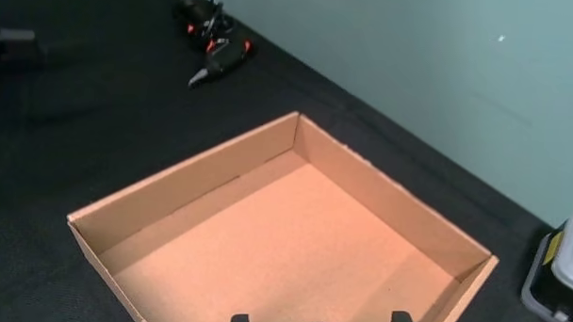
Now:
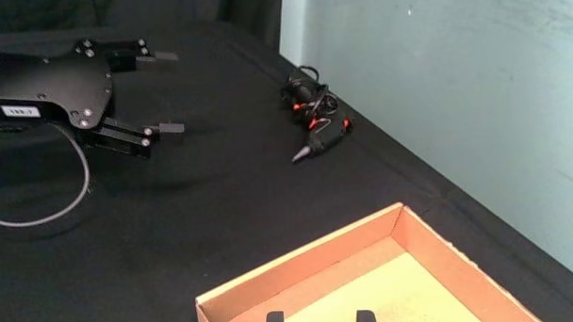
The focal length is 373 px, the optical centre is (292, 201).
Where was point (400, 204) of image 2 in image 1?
[295, 113]
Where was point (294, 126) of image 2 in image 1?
[192, 52]
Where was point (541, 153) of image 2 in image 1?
[447, 72]
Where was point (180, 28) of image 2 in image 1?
out of view
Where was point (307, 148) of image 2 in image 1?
[204, 70]
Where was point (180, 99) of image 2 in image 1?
[58, 28]
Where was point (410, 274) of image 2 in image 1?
[311, 183]
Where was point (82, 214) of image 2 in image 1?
out of view
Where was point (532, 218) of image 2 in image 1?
[443, 137]
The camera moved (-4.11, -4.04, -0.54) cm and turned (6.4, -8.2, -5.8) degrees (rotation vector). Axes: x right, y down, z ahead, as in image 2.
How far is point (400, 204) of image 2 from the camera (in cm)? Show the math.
In image 1: (295, 113)
Lens distortion: small
Corrected for the turn = (295, 113) rotated by (-6.4, 8.2, 5.8) degrees = (355, 159)
Shift in x = 355 - 400 = -45 px
Pixels from centre = 355 - 292 = 63 px
Depth = (focal length * move right - pixels from centre * move ahead) / shift = (373 * (-4.11) - 63 * (-0.54)) / (-45) = (-1533.03 - (-34.02)) / (-45) = -1499.01 / (-45) = 33.3 cm
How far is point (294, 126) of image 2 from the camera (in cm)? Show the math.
In image 1: (192, 52)
Lens distortion: small
Corrected for the turn = (192, 52) rotated by (-6.4, 8.2, 5.8) degrees = (262, 95)
Shift in x = 262 - 294 = -32 px
Pixels from centre = 262 - 292 = -30 px
Depth = (focal length * move right - pixels from centre * move ahead) / shift = (373 * (-4.11) - (-30) * (-0.54)) / (-32) = (-1533.03 - 16.2) / (-32) = -1549.23 / (-32) = 48.4 cm
